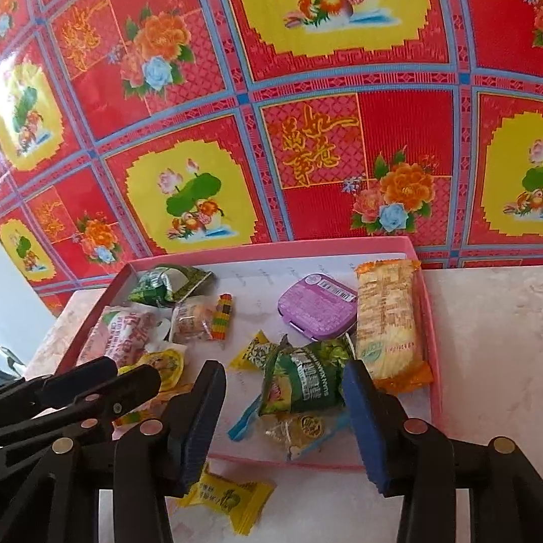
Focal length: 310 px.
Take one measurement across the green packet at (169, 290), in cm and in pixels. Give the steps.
Real span ≈ 3.8 cm
Edges: (167, 306), (173, 264)
Span in the image = √((173 − 167)² + (306 − 264)²) = 42 px
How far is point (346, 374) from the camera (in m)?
0.111
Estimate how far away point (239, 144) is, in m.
0.204
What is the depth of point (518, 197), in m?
0.185
